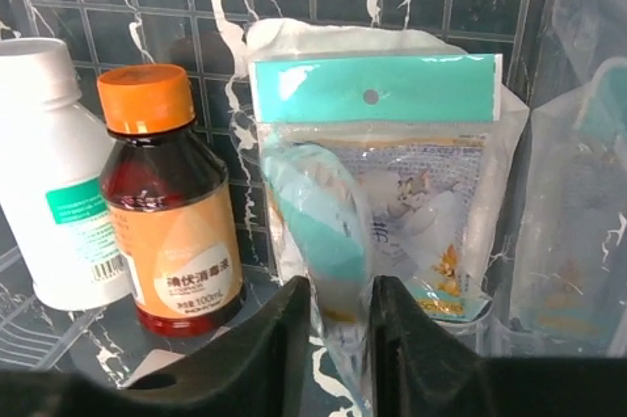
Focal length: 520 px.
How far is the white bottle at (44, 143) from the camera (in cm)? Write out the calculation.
Real size ≈ 10.4 cm
Edges: (30, 36), (67, 310)
Size in pixels = sqrt((67 - 30)^2 + (310 - 36)^2) = 276 px
Distance = focal length * real size / size in pixels = 520 * 10.4 / 276 = 19.6 cm
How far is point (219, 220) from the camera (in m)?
0.19
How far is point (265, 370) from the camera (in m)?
0.09
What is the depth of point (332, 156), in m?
0.16
